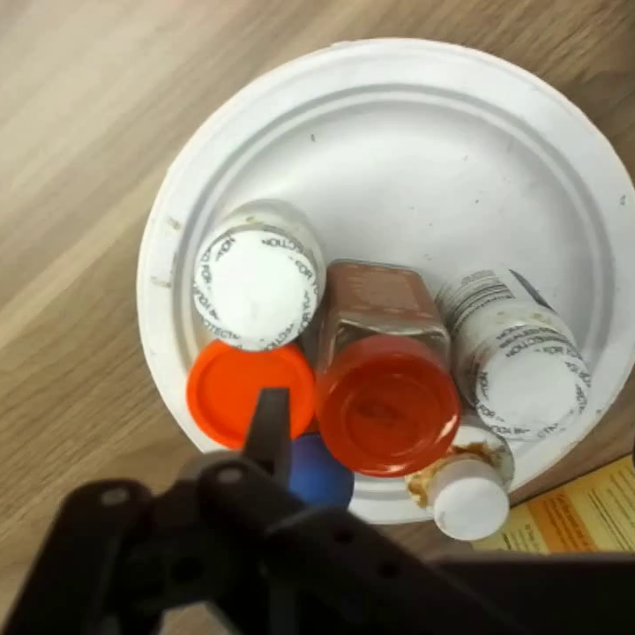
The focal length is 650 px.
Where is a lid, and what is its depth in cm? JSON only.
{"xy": [386, 386], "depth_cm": 19.9}
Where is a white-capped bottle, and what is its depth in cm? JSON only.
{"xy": [260, 261], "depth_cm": 19.1}
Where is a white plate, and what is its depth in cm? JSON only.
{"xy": [449, 173], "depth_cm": 27.5}
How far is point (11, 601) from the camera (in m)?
0.352
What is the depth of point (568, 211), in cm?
27.5
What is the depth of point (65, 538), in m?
0.097
